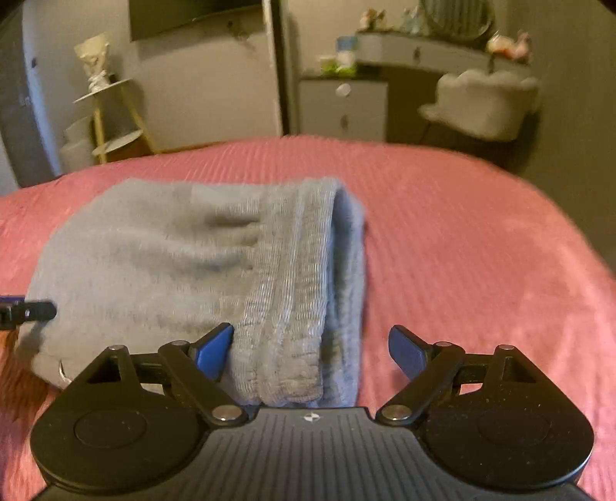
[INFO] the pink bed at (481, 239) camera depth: 288 mm.
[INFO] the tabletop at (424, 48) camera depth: 1001 mm.
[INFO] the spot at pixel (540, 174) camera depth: 1036 mm.
